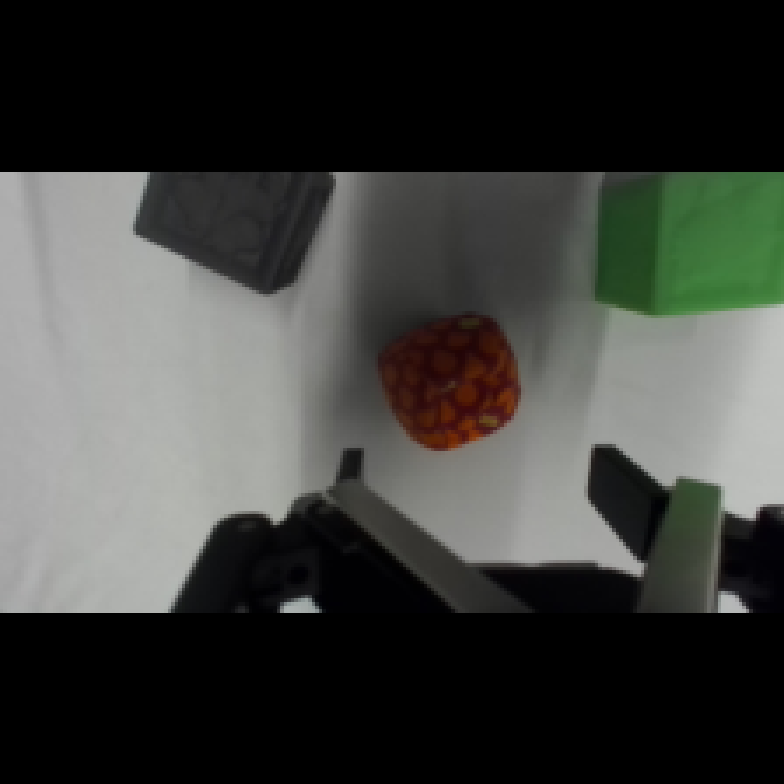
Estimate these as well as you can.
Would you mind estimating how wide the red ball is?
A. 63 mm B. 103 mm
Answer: A
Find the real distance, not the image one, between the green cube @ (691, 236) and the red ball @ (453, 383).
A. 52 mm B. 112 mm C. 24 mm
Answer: B
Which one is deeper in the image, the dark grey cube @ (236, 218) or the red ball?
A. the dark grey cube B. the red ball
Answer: B
